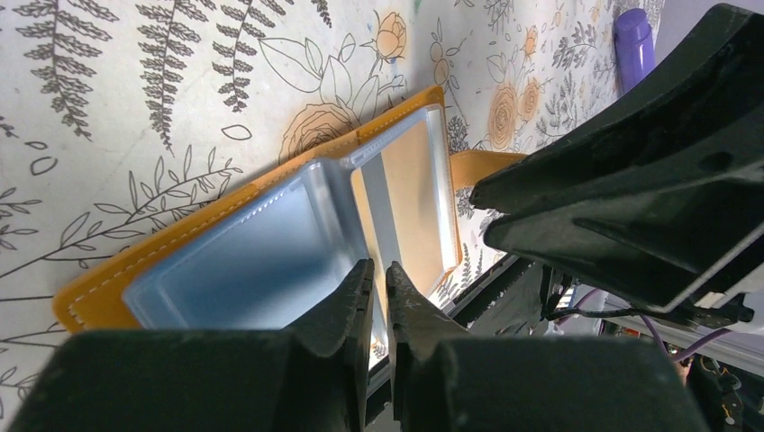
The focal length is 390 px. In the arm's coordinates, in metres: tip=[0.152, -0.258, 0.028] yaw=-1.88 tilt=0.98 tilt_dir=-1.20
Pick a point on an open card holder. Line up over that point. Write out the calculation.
Open card holder: at (203, 236)
Where the gripper would land: (342, 255)
Error right in the picture ≈ -0.057 m
Error up in the picture ≈ 0.026 m
Picture right, in the arm's axes = (cos(yaw), sin(yaw)) = (cos(-1.88), sin(-1.88)) = (-0.304, -0.953)
Picture up, in the arm's axes = (-sin(yaw), cos(yaw)) = (0.953, -0.304)
Move = error right · picture right + error up · picture up = -0.057 · (-0.304, -0.953) + 0.026 · (0.953, -0.304) = (0.042, 0.046) m
Goal = tip + move = (0.152, -0.258) + (0.042, 0.046) = (0.194, -0.212) m
Distance to move = √(0.042² + 0.046²) = 0.062 m
Lined up to begin with (within 0.02 m)? 0.062 ≥ 0.02, so no
